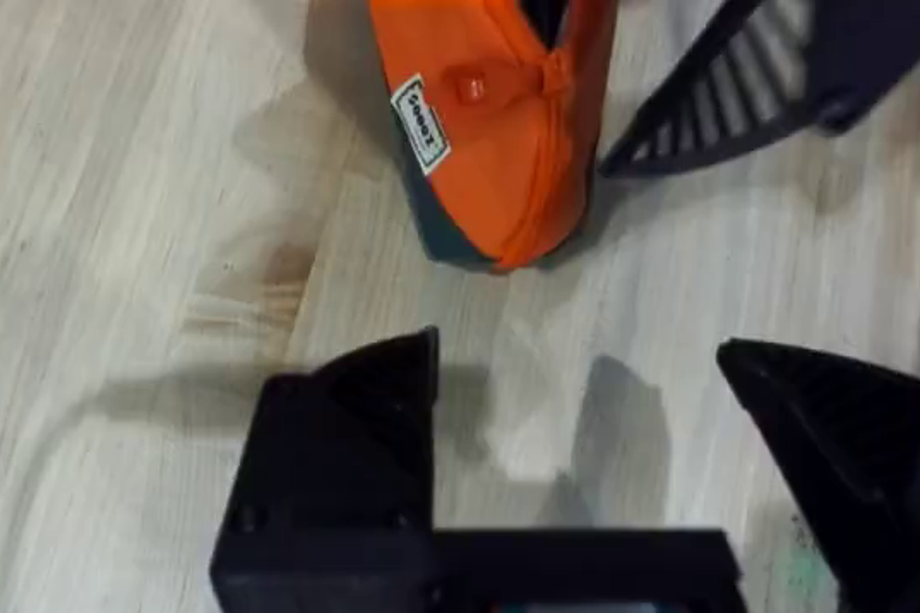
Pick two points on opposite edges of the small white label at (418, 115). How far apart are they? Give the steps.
Physical size ≈ 3.8 cm
Edges: (404, 84), (440, 163)
Size in the image = √((440 - 404)² + (163 - 84)²) = 87 px
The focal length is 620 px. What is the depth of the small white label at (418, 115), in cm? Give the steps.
Distance from the camera = focal length × physical size / size in the image = 620 × 3.8 / 87 = 27.1 cm
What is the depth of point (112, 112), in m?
0.282
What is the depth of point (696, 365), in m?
0.310
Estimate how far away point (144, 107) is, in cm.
28.5
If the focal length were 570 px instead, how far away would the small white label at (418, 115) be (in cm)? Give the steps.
Distance from the camera = focal length × physical size / size in the image = 570 × 3.8 / 87 = 24.9 cm
